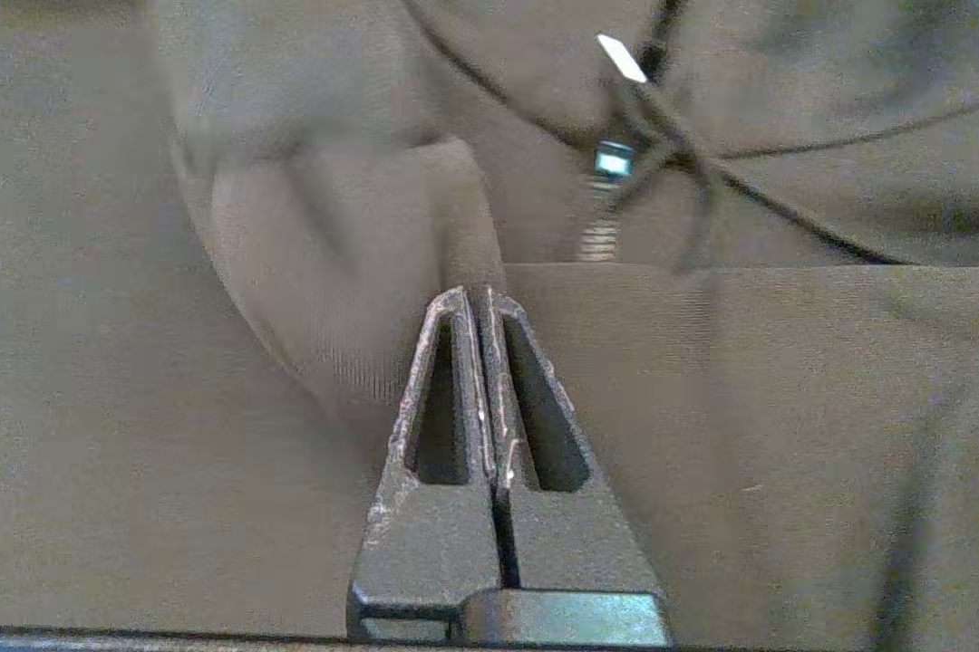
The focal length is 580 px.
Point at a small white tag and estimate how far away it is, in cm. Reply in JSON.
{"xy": [619, 56], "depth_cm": 21.4}
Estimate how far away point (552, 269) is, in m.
0.187
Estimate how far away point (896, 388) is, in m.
0.191
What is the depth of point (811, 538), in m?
0.180
